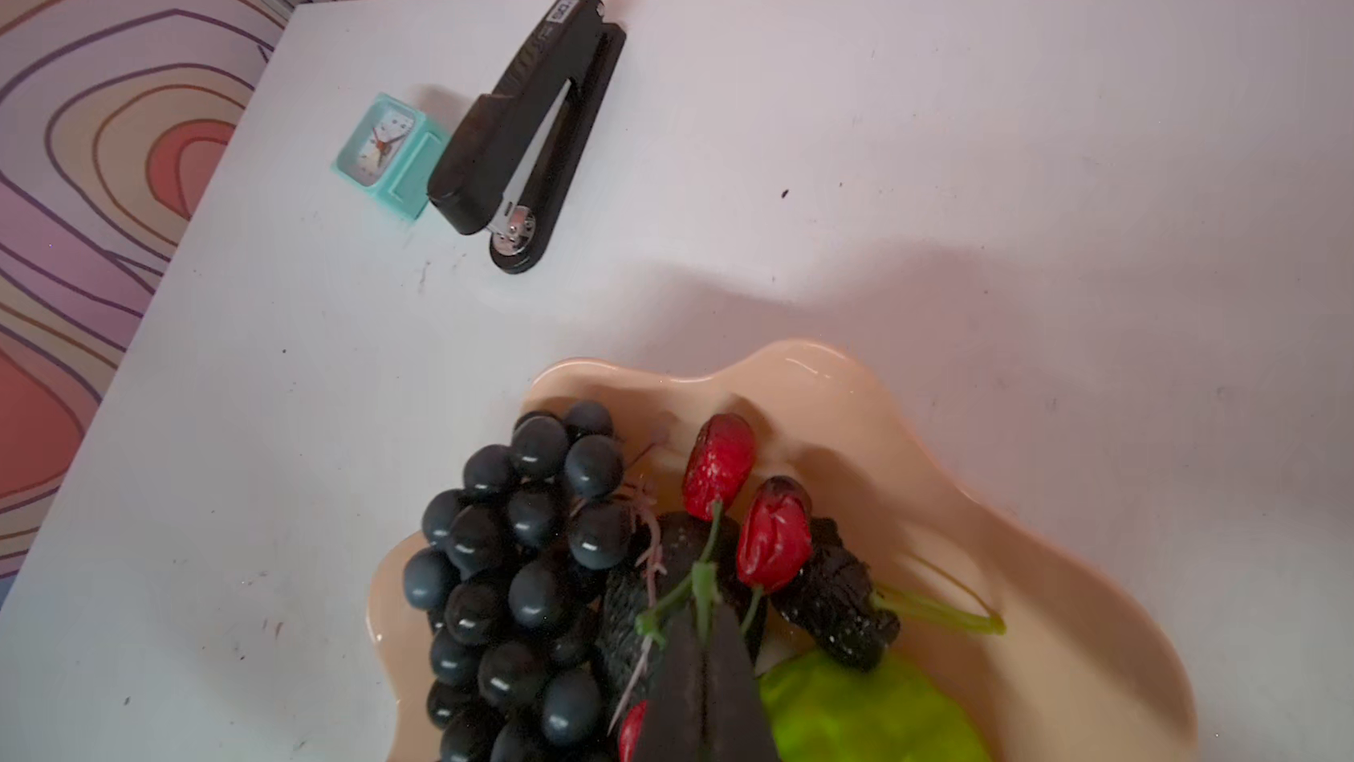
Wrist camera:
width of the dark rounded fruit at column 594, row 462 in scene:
0.02 meters.
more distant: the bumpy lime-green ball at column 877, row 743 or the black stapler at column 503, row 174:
The black stapler.
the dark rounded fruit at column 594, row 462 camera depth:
0.17 meters.
